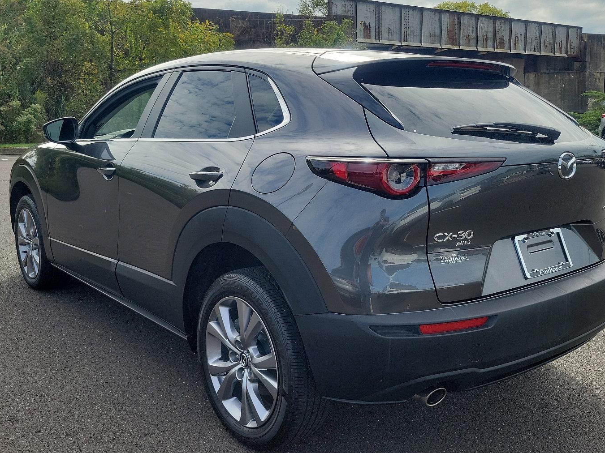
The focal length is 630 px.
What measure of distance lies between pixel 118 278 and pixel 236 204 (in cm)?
130

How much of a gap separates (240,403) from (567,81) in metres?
44.0

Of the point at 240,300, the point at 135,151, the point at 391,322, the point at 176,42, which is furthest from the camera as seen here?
the point at 176,42

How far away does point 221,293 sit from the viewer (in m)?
2.74

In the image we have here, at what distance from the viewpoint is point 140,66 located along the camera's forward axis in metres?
25.5

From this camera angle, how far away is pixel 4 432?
2837 mm

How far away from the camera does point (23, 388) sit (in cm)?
328

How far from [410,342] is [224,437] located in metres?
1.09

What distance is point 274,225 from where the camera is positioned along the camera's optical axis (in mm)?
2416

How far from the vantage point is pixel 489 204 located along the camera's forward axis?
231cm

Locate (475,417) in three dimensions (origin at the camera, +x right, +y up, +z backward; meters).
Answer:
(0.81, -0.90, -2.95)

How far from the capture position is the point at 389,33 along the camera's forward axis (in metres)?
33.2

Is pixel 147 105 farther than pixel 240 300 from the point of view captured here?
Yes

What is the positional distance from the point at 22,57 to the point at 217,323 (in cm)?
2579

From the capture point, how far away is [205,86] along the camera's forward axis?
323 cm

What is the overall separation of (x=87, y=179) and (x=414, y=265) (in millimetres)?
2410

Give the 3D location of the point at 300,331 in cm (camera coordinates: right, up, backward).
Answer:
(-1, -39, -238)

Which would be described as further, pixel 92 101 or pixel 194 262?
pixel 92 101

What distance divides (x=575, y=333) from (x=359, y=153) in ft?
3.89

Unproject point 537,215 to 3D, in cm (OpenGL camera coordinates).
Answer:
(93, 5, -248)

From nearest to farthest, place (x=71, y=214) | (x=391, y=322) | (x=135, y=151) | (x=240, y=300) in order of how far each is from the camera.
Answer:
(x=391, y=322) → (x=240, y=300) → (x=135, y=151) → (x=71, y=214)

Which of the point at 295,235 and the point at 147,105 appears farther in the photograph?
the point at 147,105

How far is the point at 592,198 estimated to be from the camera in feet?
8.93
